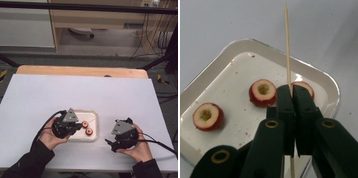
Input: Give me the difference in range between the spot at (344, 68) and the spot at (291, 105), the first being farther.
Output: Around 122 mm deeper.
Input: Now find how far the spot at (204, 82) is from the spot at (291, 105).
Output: approx 145 mm
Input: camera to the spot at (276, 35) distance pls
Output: That's 238 mm.
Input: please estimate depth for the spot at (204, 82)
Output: It's 195 mm away.
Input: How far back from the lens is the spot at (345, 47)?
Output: 218 mm from the camera.
